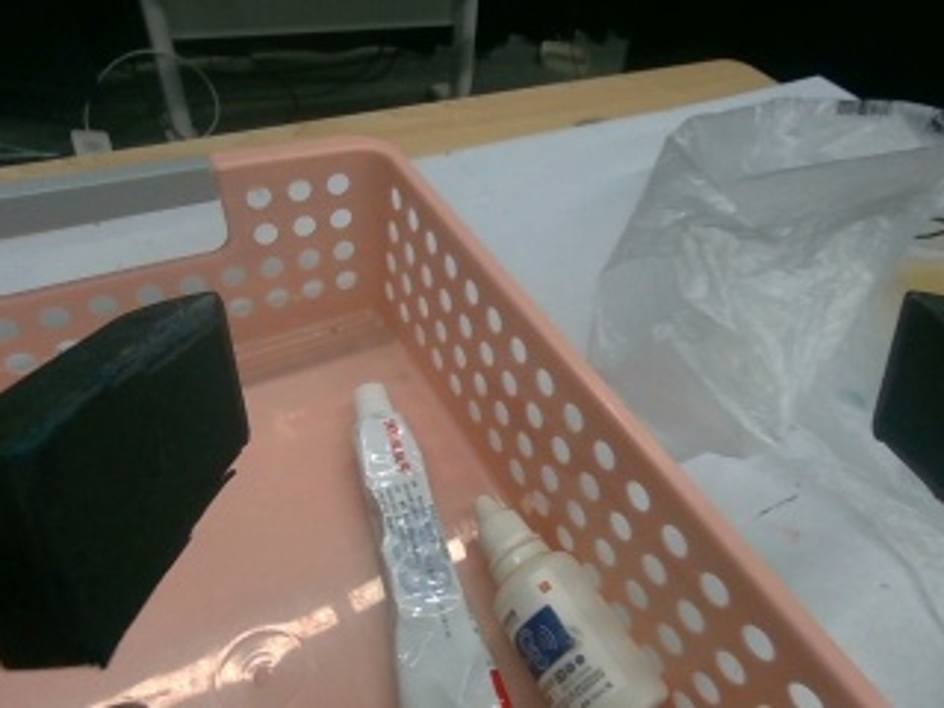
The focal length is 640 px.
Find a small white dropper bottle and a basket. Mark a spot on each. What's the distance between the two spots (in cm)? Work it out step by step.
Small white dropper bottle: pixel (591, 668), depth: about 17.6 cm
Basket: pixel (370, 293), depth: about 28.9 cm
Difference in the image plane: about 14.5 cm
Depth difference = 28.9 - 17.6 = 11.3 cm
Distance = sqrt(difference in the image plane^2 + depth difference^2) = sqrt(14.5^2 + 11.3^2) = 18.4 cm
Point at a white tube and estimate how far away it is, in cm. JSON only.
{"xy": [446, 671], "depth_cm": 18.7}
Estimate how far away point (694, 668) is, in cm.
17.2
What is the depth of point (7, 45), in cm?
133.1
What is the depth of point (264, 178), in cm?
23.2
